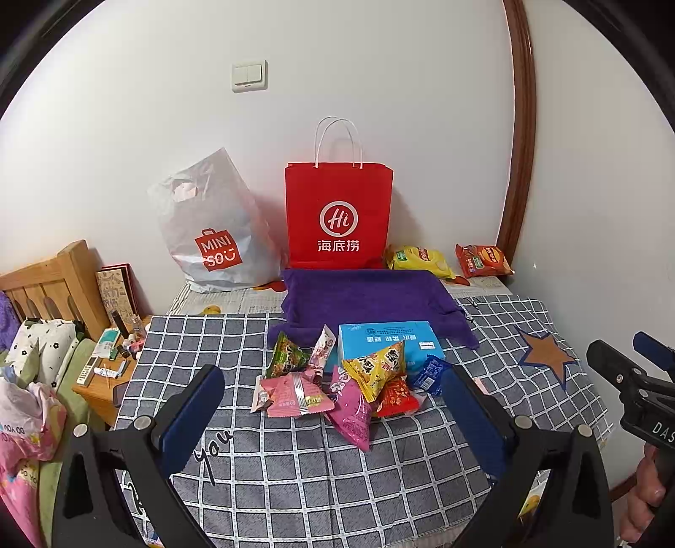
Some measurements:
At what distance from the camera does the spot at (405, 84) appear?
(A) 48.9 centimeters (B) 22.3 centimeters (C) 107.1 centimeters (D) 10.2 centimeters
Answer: A
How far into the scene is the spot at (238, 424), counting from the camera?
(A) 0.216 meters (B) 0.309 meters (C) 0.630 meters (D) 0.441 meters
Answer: B
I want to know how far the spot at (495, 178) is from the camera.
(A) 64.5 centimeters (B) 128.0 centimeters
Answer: A
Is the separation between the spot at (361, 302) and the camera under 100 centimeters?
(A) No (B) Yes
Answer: B
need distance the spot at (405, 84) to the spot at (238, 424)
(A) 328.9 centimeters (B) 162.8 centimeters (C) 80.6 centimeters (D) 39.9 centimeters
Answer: C
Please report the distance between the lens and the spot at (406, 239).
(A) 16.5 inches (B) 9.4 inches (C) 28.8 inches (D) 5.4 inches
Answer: C
